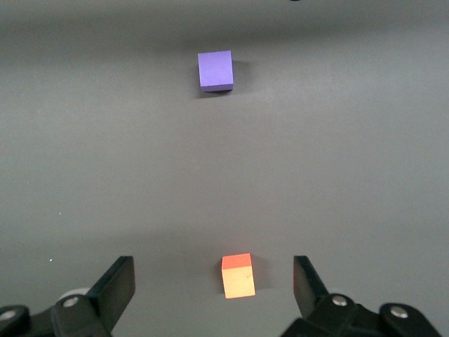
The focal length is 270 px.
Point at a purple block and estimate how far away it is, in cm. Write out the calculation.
Position in the image: (215, 70)
Edge pixels: (214, 52), (217, 91)
Apparent size = √((217 - 214)² + (91 - 52)²) = 39 px
Real size ≈ 7.1 cm
Distance from the camera = focal length × real size / apparent size = 270 × 7.1 / 39 = 49.2 cm
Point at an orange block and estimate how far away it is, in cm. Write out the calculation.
Position in the image: (238, 276)
Edge pixels: (234, 255), (240, 297)
Apparent size = √((240 - 234)² + (297 - 255)²) = 42 px
Real size ≈ 8.3 cm
Distance from the camera = focal length × real size / apparent size = 270 × 8.3 / 42 = 53.4 cm
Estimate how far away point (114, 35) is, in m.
0.55
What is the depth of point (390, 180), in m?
0.58
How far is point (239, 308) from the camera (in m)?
0.61
